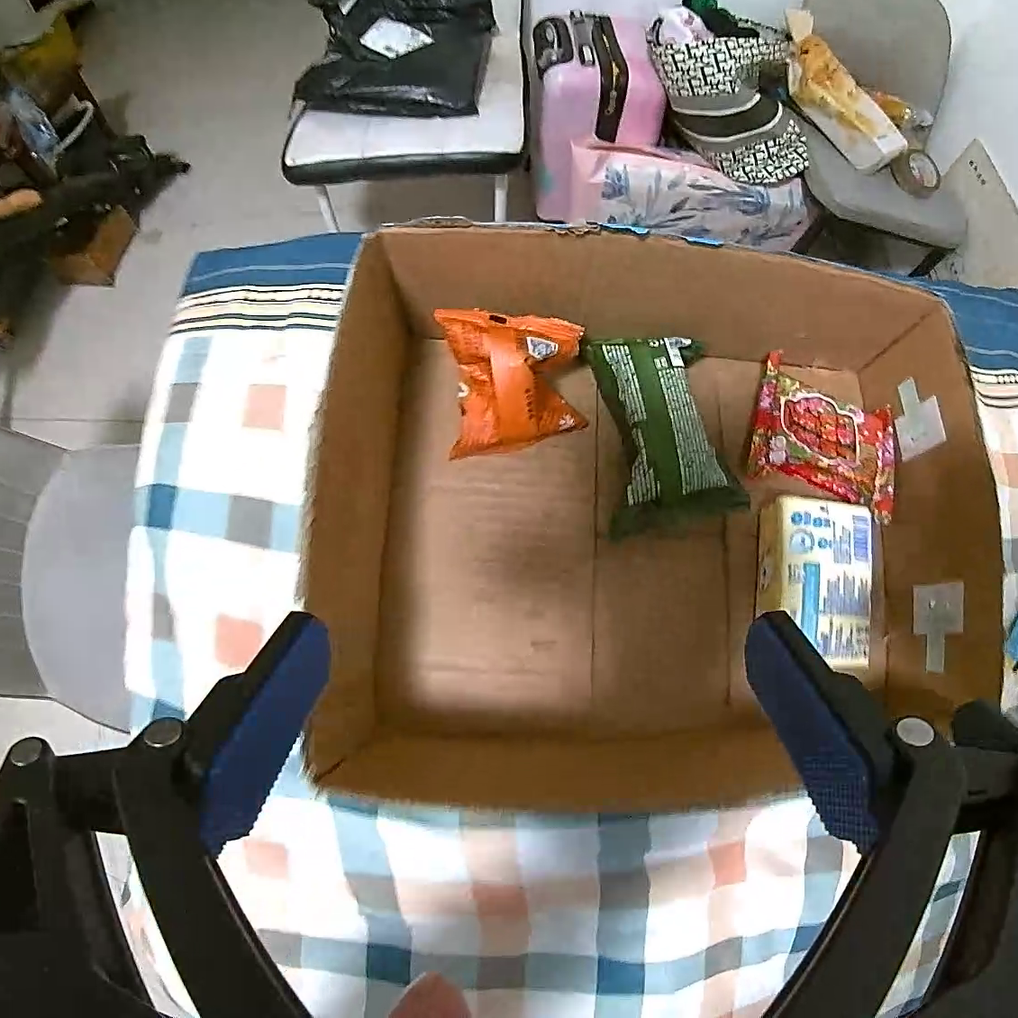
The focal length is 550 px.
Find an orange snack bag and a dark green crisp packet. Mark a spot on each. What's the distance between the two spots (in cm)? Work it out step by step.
Orange snack bag: at (508, 357), depth ≈ 27.0 cm
Dark green crisp packet: at (677, 475), depth ≈ 28.8 cm
Gap across the image ≈ 10.7 cm
Depth gap = 28.8 − 27.0 = 1.8 cm
Distance = √(gap across the image² + depth gap²) = √(10.7² + 1.8²) = 10.9 cm
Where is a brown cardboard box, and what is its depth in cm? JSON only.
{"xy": [518, 658], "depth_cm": 29.2}
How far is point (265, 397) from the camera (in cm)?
32.9
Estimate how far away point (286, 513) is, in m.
0.308
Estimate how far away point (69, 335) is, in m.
1.149
